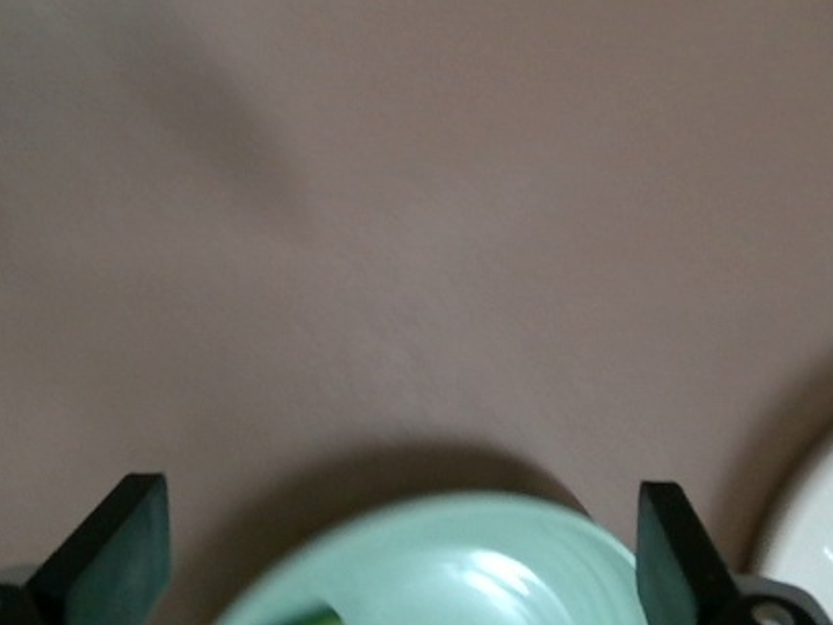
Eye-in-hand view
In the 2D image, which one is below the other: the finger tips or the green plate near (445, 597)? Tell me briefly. The green plate near (445, 597) appears below the finger tips in the 2D image.
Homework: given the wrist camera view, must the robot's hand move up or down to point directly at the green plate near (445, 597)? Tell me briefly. Direction: down.
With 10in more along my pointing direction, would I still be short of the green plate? nope
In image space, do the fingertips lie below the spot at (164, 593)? Nope.
